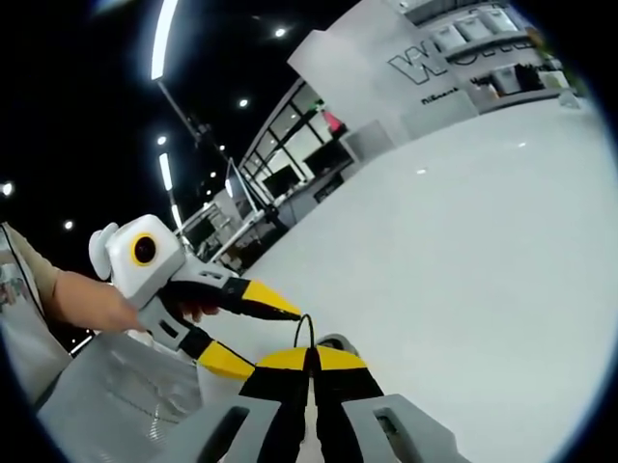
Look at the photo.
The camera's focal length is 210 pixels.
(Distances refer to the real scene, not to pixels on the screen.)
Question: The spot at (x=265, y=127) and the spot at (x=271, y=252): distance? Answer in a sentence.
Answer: The direct distance between the spot at (x=265, y=127) and the spot at (x=271, y=252) works out to 378.8 centimeters.

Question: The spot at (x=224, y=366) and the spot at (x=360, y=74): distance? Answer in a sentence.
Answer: The direct distance between the spot at (x=224, y=366) and the spot at (x=360, y=74) works out to 253.9 centimeters.

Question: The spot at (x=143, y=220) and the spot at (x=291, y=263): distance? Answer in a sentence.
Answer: The direct distance between the spot at (x=143, y=220) and the spot at (x=291, y=263) works out to 31.7 centimeters.

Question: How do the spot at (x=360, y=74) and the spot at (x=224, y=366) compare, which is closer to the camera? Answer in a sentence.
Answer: From the camera's viewpoint, the closer of the spot at (x=360, y=74) and the spot at (x=224, y=366) is the spot at (x=224, y=366).

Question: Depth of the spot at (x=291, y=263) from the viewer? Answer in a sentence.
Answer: From the viewpoint of this photo, the spot at (x=291, y=263) is 42.4 centimeters away.

